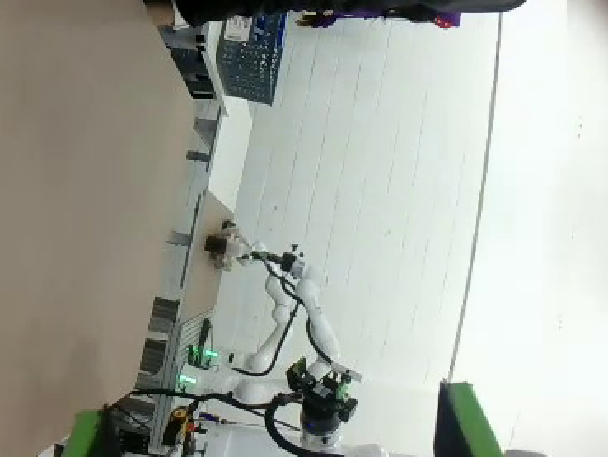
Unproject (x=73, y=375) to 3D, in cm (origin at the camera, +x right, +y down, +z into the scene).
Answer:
(-30.9, 19.8, 74.4)

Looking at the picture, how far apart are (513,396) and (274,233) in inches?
94.59

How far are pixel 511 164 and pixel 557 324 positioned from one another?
4.588 feet

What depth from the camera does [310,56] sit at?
5049 mm

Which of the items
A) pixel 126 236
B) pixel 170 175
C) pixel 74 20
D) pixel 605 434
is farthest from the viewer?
pixel 605 434

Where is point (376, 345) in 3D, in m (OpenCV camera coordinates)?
(0.593, 0.942, 4.727)

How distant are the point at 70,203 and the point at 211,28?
0.66m

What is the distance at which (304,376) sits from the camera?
3.775 ft

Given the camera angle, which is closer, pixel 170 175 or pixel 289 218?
pixel 170 175

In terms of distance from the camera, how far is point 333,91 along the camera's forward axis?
5013 millimetres

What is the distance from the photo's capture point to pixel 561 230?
15.587ft

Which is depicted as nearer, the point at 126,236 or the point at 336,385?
the point at 126,236

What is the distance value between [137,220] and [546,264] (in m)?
4.45

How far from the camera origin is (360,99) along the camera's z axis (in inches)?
196.96

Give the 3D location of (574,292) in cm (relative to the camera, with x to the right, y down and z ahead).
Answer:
(227.9, 52.6, 465.5)

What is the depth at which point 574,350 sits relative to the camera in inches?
180.24

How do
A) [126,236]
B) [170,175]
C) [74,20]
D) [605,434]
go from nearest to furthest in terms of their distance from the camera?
[74,20] < [126,236] < [170,175] < [605,434]

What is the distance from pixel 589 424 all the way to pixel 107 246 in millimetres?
4818

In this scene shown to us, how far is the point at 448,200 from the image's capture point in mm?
4870

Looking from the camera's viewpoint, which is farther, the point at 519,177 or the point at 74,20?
the point at 519,177

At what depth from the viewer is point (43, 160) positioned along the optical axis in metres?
0.54

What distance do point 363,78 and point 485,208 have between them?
151.7 cm

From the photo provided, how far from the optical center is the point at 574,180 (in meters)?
4.79
